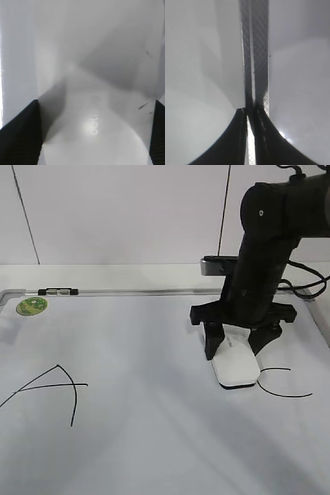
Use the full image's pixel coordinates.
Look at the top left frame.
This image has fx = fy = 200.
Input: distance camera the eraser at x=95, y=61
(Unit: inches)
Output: About 3.6 in
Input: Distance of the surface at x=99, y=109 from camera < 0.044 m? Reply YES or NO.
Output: NO
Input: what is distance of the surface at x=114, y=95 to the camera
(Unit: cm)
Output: About 9.6 cm
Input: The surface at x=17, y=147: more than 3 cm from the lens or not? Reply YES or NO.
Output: YES
